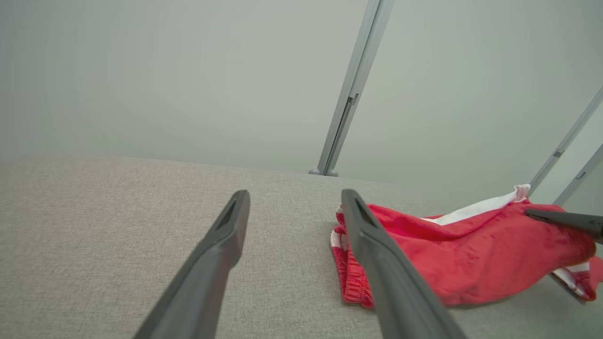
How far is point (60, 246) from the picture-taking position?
21.4 cm

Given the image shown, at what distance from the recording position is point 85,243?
0.22 m

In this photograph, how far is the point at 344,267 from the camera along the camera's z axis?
0.837 feet

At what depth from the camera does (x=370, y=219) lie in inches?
3.46

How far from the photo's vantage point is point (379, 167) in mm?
859

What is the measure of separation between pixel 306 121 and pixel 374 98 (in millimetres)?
227

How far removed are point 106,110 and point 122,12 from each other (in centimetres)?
23.4

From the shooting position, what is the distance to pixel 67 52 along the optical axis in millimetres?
487

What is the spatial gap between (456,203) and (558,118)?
79.5 cm

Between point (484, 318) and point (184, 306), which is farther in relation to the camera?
point (484, 318)

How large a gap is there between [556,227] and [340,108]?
21.29 inches

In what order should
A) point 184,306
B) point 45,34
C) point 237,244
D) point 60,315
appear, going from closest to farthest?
point 184,306 < point 237,244 < point 60,315 < point 45,34

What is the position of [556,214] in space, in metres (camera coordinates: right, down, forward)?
(0.330, 0.064, 0.282)

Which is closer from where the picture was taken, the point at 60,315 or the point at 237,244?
the point at 237,244

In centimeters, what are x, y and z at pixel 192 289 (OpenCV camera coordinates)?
(-2.9, 3.3, 6.1)

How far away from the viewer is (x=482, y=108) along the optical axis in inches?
31.16

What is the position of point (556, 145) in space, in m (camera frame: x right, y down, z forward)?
(1.083, -0.082, 0.927)

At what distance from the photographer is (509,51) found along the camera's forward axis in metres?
0.70

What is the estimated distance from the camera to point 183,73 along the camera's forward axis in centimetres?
56.6

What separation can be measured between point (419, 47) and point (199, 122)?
661 millimetres

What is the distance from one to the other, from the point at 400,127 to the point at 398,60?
0.22 metres

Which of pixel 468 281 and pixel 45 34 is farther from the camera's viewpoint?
pixel 45 34

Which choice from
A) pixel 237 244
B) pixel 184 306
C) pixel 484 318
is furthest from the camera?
pixel 484 318
